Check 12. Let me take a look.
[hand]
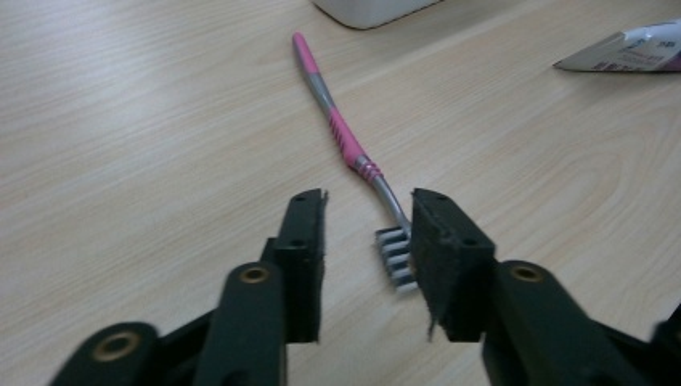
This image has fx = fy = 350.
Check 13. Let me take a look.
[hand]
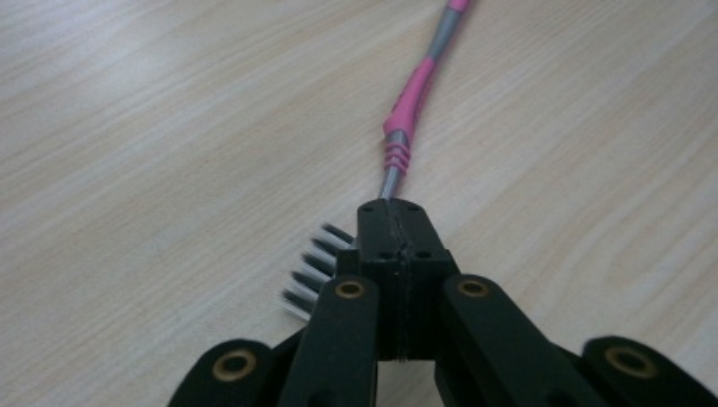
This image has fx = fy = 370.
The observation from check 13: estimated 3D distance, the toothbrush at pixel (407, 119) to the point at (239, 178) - 0.06 metres
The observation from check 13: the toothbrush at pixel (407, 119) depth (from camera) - 0.14 metres
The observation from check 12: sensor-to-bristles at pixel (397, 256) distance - 0.15 metres
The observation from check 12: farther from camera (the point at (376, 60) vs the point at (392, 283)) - The point at (376, 60)
